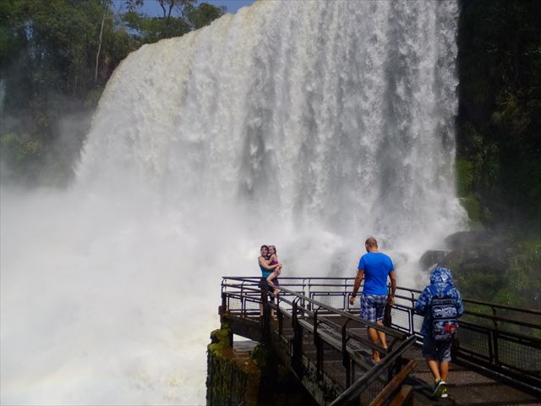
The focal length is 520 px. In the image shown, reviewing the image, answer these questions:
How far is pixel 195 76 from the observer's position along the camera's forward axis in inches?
1032

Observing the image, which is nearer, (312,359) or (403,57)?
(312,359)

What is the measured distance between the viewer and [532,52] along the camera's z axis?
1723 centimetres

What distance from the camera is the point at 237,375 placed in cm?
885

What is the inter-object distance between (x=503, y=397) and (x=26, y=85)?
148 ft

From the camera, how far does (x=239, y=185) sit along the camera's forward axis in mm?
24109

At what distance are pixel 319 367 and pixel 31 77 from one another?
42.8 metres

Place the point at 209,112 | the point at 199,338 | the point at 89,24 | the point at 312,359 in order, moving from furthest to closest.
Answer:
the point at 89,24
the point at 209,112
the point at 199,338
the point at 312,359

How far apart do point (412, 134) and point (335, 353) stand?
45.9ft

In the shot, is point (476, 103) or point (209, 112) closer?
point (476, 103)

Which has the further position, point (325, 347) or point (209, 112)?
point (209, 112)

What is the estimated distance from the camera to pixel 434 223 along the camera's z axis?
60.3ft

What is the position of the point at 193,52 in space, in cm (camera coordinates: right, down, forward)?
(-410, -796, 2731)

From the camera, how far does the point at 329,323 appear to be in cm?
582

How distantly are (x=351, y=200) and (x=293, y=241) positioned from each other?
108 inches

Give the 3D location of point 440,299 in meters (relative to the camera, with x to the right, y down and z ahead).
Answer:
(1.68, 0.95, 5.08)

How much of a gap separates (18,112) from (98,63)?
7.90 meters

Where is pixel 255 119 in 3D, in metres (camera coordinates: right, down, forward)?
(-0.68, -3.84, 23.77)

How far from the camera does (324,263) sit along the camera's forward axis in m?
17.8

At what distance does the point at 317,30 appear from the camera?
2161 centimetres

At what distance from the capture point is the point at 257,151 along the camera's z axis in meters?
23.9

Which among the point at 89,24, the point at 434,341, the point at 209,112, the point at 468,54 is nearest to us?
the point at 434,341

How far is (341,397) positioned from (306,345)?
384 centimetres
